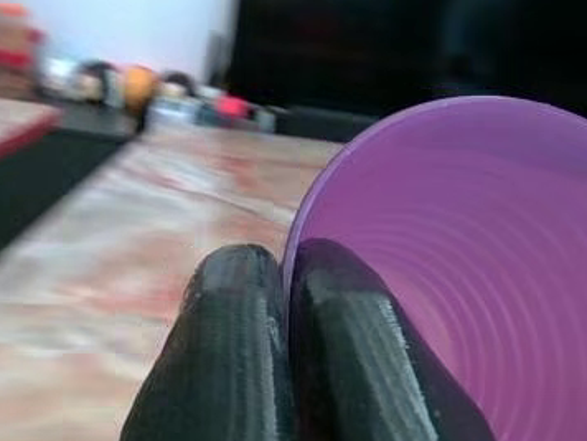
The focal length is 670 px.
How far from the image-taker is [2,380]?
0.359 meters

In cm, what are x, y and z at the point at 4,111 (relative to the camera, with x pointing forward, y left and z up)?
(95.4, 42.7, 16.0)

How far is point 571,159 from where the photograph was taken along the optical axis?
0.389 ft

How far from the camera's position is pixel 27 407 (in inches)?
13.44

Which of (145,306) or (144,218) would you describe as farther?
(144,218)

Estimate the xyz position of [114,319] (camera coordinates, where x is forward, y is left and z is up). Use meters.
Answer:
(0.440, 0.120, -0.066)

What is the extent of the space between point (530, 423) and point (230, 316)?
8.5 centimetres

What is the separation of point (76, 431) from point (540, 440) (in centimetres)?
26.0

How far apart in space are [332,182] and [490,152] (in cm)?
3.1

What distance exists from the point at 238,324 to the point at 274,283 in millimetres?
14

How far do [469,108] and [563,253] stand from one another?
0.124 ft

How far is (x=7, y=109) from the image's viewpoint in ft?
3.170

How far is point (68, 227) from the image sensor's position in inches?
22.74

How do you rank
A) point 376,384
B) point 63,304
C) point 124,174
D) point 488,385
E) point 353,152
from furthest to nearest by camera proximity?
point 124,174
point 63,304
point 488,385
point 353,152
point 376,384

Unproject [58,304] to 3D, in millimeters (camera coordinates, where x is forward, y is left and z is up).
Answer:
(445, 160, -58)

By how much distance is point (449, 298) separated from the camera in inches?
5.70

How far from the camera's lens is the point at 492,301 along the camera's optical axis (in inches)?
5.53

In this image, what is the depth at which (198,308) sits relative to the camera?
0.247 feet

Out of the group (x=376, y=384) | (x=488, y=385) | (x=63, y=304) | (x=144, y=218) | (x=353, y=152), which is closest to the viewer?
(x=376, y=384)

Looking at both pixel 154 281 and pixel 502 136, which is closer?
pixel 502 136

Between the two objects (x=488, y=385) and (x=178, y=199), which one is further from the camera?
(x=178, y=199)

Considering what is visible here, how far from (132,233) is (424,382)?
540 mm

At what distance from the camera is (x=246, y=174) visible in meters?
0.817
